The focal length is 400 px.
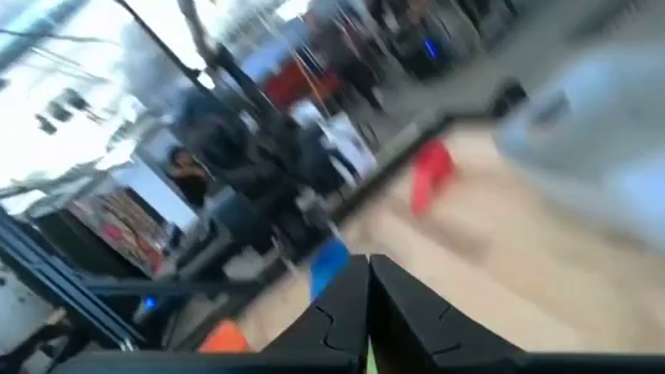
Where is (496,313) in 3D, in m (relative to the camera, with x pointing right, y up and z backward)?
(0.141, -0.109, -0.342)

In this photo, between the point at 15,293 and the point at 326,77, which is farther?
the point at 326,77

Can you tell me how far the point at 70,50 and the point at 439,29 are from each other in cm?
383.5

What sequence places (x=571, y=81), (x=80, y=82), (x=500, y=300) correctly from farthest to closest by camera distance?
1. (x=80, y=82)
2. (x=571, y=81)
3. (x=500, y=300)

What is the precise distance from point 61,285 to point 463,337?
0.791 m

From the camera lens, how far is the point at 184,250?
1.230 metres

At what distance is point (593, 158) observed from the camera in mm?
413

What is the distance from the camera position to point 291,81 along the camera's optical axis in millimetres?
4518

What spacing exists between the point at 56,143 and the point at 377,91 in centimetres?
339.8

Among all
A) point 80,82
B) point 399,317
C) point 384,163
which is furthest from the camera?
point 80,82

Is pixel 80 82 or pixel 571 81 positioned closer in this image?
pixel 571 81

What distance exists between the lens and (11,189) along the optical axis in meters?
3.820

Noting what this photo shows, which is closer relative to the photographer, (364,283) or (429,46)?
(364,283)

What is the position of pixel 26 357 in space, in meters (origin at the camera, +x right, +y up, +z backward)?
(-0.595, -0.331, -0.757)

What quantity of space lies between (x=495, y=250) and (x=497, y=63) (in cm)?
408.9

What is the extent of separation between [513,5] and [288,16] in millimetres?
2559

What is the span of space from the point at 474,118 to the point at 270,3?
4129mm

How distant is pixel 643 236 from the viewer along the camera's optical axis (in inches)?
11.09

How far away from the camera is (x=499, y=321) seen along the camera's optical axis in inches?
13.12

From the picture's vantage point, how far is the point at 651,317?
0.253 m

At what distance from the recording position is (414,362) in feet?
0.210

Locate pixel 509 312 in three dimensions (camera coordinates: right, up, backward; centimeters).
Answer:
(14.8, -10.6, -33.4)

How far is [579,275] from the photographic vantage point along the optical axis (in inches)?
12.45
